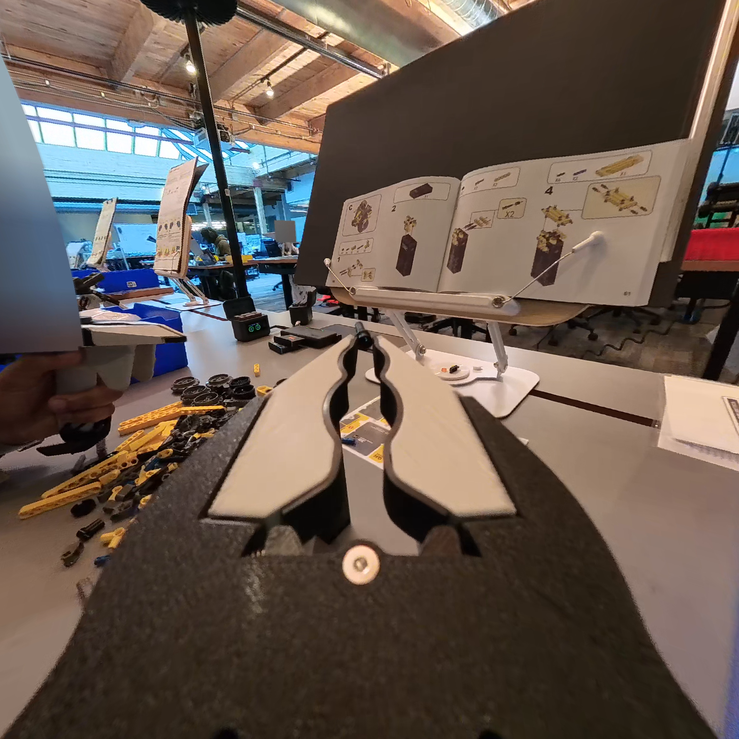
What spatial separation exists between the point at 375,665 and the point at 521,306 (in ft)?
1.033

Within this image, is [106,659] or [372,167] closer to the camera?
[106,659]

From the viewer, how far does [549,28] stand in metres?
0.291

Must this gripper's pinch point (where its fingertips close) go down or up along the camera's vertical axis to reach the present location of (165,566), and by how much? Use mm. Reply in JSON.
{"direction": "down", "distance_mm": 50}

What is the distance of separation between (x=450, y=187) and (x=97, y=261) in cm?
242.5

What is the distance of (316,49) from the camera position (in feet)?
11.705

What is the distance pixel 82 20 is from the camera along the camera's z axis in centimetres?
355.2

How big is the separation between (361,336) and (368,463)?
0.193 m

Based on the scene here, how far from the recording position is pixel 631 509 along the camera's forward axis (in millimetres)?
239

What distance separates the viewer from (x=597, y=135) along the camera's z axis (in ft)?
0.871

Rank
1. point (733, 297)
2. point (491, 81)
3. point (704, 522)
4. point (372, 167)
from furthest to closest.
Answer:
point (733, 297) → point (372, 167) → point (491, 81) → point (704, 522)

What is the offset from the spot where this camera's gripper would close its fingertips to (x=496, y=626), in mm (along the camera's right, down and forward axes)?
(19, 52, -107)

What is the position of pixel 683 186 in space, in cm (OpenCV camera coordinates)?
(23.8, -13.8, 23.5)

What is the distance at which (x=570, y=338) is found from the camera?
9.132 ft

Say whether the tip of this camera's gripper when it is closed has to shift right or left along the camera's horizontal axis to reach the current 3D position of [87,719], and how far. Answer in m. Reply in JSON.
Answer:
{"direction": "left", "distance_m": 0.034}

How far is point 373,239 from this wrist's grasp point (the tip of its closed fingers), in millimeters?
295

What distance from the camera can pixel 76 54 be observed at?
4.073m

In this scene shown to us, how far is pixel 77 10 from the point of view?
11.161ft

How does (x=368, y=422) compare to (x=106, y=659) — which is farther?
(x=368, y=422)

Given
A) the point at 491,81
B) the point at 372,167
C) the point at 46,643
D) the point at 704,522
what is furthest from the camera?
the point at 372,167

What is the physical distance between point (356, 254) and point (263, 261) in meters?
3.068

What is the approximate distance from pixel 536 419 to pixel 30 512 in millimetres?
496

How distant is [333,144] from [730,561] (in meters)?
0.615

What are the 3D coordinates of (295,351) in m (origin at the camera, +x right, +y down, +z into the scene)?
(-0.152, -0.036, 0.632)

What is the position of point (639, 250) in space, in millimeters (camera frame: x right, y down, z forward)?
(215, -95, 247)

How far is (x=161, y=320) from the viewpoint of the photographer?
53.4cm

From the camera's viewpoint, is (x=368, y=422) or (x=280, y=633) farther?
(x=368, y=422)
